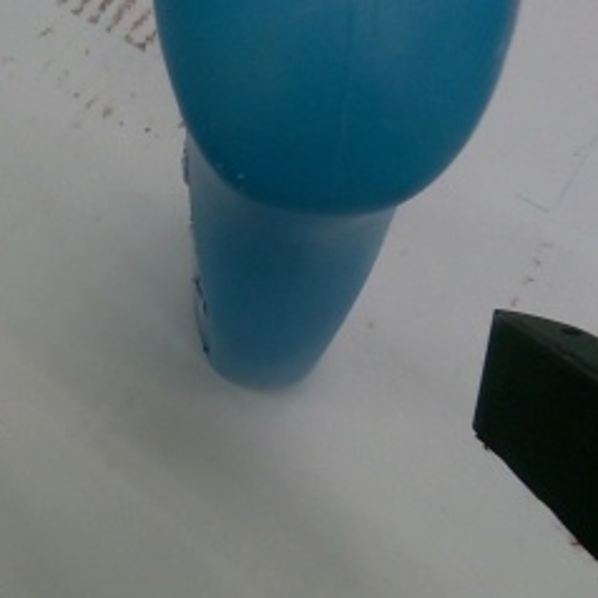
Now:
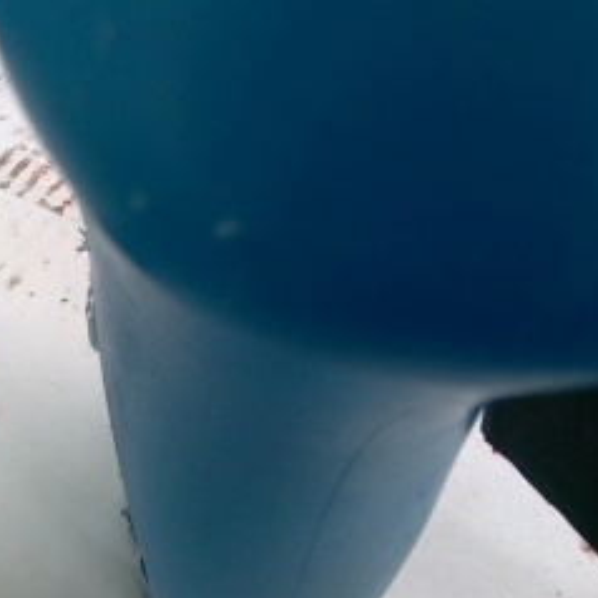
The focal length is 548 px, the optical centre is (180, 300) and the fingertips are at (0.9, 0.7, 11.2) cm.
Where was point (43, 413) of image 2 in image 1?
[133, 217]
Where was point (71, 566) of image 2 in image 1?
[155, 314]
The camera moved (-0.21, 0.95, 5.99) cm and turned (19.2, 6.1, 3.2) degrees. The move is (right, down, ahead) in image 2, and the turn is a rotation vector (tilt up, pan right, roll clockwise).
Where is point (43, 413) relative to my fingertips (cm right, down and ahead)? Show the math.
Match in image 1: (133, 217)
Lens distortion: small
Without the rotation = (133, 217) rotated by (-19.2, -6.1, -3.2) degrees = (73, 407)
Shift in x = 73 − 43 = 30 px
Pixels from centre = 73 − 180 = -107 px
Depth = (focal length × move right − pixels from centre × move ahead) / shift = (548 × (-0.21) − (-107) × 5.99) / 30 = (-115.08 − (-640.93)) / 30 = 525.85 / 30 = 17.5 cm
Right of the camera = (x − centre x) × depth / focal length = (43 − 180) × 17.5 / 548 = -4.4 cm
Down from the camera = (y − centre y) × depth / focal length = (413 − 300) × 17.5 / 548 = 3.6 cm
From the fingertips = (right, down, depth) − fingertips = (-4.4, 3.6, 17.5) − (0.9, 0.7, 11.2) = (-5.3, 2.9, 6.3) cm
Would the fingertips close on that exact spot? no
